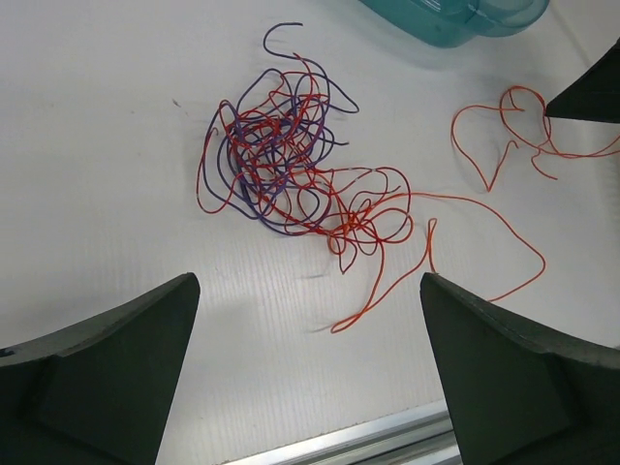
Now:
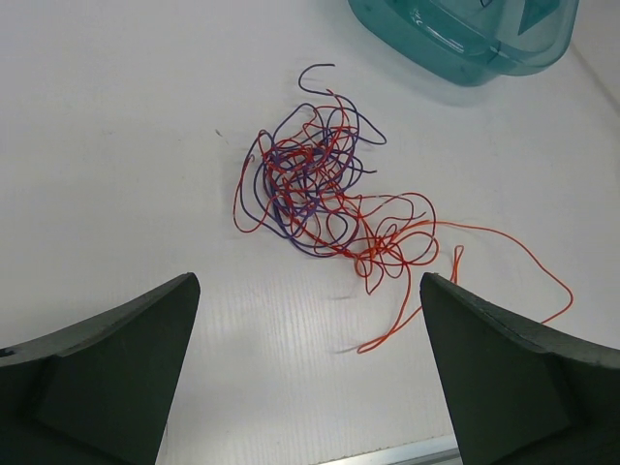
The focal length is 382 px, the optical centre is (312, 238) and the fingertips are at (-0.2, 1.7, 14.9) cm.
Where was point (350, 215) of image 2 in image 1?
[322, 191]
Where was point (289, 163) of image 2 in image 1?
[255, 135]
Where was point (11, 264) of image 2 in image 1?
out of view
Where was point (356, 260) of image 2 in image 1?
[330, 237]
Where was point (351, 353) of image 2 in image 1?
[325, 332]
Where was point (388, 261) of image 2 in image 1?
[362, 238]
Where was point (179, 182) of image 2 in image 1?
[135, 160]
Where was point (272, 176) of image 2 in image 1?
[238, 151]
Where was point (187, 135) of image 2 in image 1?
[141, 106]
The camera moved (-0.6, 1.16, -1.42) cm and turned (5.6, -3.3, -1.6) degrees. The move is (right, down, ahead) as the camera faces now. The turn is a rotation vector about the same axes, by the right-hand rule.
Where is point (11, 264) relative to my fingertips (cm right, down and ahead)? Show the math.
Same point in image 1: out of view, so can't triangulate
Depth ≈ 25.6 cm
Right of the camera ≈ -20.5 cm
Down from the camera ≈ 1.8 cm
Offset = (right, down, depth) - fingertips = (-20.5, 1.8, 25.6) - (-0.2, 1.7, 14.9) = (-20.3, 0.1, 10.7) cm
Would the fingertips close on that exact spot? no
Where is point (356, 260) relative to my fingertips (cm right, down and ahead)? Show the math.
Same point in image 1: (330, 237)
Lens distortion: small
Corrected for the turn = (330, 237) rotated by (-5.6, 3.3, 1.6) degrees = (352, 275)
Shift in y = 275 - 260 = 15 px
Pixels from centre = 275 - 238 = 37 px
Depth = (focal length * move down - pixels from centre * move ahead) / shift = (382 * 1.16 - 37 * (-1.42)) / 15 = (443.12 - (-52.54)) / 15 = 495.66 / 15 = 33.0 cm
Right of the camera = (x - centre x) * depth / focal length = (356 - 312) * 33.0 / 382 = 3.8 cm
Down from the camera = (y - centre y) * depth / focal length = (260 - 238) * 33.0 / 382 = 1.9 cm
Offset = (right, down, depth) - fingertips = (3.8, 1.9, 33.0) - (-0.2, 1.7, 14.9) = (4.0, 0.2, 18.1) cm
Would the fingertips close on that exact spot? no
